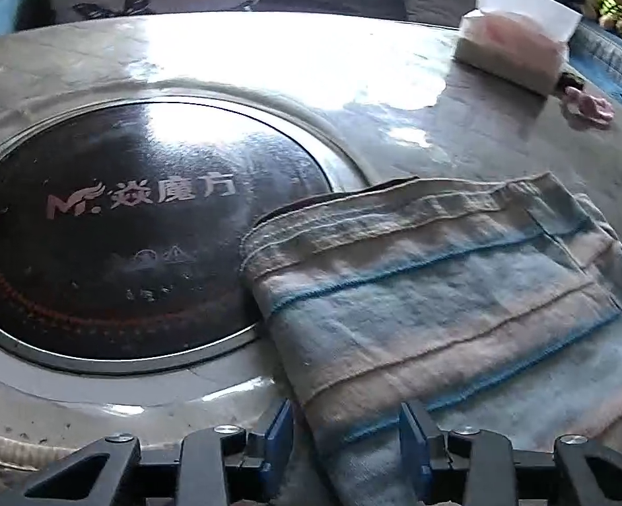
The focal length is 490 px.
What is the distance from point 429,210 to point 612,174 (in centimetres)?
27.2

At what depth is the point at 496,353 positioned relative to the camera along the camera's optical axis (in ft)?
0.620

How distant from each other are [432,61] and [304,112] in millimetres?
222

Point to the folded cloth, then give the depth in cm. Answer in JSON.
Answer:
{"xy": [475, 303], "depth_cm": 20.7}

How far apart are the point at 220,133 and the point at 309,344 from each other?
0.197 metres

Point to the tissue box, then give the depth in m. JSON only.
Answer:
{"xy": [515, 45], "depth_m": 0.482}

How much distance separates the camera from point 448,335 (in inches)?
7.58

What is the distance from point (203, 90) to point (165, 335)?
238 mm

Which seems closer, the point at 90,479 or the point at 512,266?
the point at 90,479

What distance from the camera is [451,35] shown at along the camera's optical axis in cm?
60.4

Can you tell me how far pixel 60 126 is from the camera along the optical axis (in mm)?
318

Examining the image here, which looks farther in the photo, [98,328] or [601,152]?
[601,152]

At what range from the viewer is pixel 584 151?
415 millimetres

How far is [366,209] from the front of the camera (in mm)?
241

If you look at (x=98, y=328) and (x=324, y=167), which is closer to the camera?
(x=98, y=328)

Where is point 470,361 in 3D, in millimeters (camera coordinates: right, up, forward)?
(63, -43, 184)

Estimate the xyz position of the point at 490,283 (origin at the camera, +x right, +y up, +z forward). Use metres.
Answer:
(0.082, -0.013, 0.216)

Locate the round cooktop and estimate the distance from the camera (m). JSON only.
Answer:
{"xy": [125, 230], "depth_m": 0.252}

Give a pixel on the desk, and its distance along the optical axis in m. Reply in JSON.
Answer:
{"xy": [343, 58], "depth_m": 0.464}

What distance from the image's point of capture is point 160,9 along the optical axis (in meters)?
1.261

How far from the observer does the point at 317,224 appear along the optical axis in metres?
0.231
